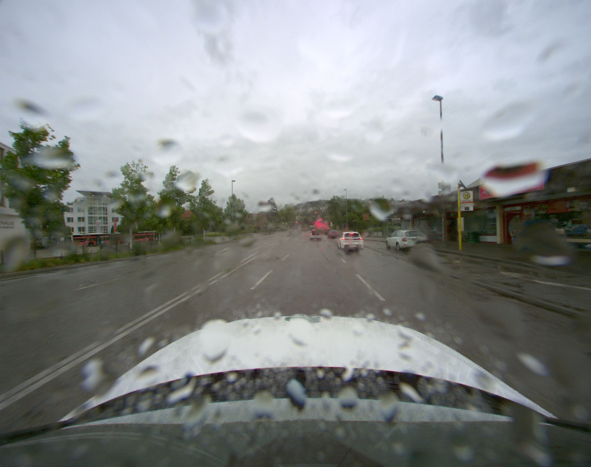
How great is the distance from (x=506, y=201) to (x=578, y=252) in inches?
263

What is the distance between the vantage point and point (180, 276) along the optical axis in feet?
25.3

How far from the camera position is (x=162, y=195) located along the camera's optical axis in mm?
19683

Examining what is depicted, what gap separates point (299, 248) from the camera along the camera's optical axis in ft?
59.1

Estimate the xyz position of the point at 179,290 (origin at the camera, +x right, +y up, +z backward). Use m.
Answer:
(-3.16, -1.51, -5.84)

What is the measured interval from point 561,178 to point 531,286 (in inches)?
353

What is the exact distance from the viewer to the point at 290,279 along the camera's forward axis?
276 inches

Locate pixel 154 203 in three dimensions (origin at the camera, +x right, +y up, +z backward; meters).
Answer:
(-10.05, 1.96, -15.33)

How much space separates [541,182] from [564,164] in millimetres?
1050

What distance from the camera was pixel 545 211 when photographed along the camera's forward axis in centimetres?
1309

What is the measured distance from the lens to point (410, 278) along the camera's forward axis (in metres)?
6.98

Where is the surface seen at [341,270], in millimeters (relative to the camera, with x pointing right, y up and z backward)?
(1602, -1429, -8385)

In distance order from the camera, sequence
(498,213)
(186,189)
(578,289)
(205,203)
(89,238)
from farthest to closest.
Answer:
(89,238) > (205,203) > (186,189) > (498,213) > (578,289)

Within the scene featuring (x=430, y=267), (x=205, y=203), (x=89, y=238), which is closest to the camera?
(x=430, y=267)

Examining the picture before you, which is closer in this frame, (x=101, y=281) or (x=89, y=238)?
(x=101, y=281)

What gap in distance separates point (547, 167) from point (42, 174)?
2358 cm

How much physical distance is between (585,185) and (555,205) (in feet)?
9.23

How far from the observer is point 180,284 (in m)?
6.43

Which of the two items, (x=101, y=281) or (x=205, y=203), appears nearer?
(x=101, y=281)

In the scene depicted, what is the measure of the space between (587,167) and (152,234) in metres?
68.6

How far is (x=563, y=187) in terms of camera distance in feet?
35.7

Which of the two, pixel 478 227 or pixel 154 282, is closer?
pixel 154 282

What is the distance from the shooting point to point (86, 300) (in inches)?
205
